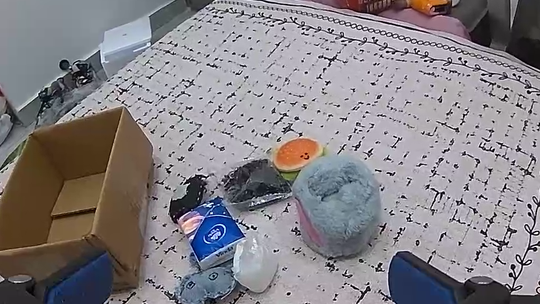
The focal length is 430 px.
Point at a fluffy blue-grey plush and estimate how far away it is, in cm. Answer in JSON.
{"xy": [336, 205], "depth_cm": 35.6}
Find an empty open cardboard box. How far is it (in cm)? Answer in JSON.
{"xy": [71, 202], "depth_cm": 51.9}
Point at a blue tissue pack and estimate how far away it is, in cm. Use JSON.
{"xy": [215, 235], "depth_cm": 39.9}
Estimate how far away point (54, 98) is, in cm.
136.7
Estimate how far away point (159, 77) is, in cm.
66.8
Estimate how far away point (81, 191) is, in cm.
53.0
